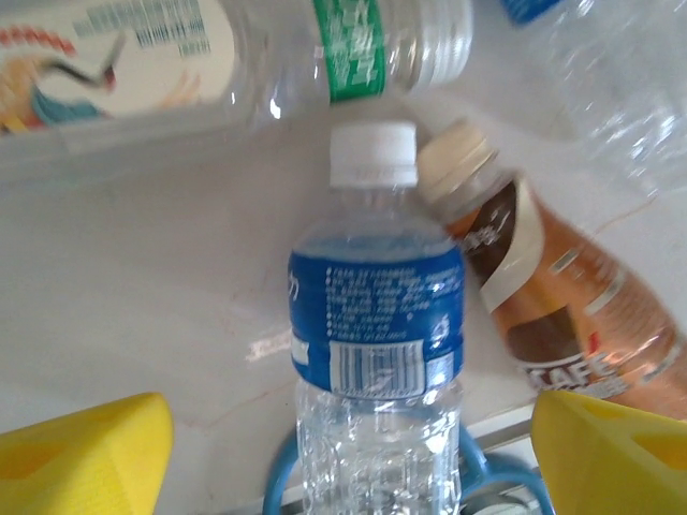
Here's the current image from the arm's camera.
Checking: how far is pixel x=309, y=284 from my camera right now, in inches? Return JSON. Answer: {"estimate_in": 5.3}
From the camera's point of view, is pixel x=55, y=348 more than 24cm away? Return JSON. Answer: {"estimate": false}
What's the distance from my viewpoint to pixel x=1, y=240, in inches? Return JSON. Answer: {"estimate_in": 6.8}
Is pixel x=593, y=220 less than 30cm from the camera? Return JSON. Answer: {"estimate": true}
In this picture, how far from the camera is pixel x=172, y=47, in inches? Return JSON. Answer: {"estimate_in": 4.3}
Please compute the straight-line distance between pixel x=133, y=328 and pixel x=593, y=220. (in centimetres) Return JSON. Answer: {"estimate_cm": 21.2}
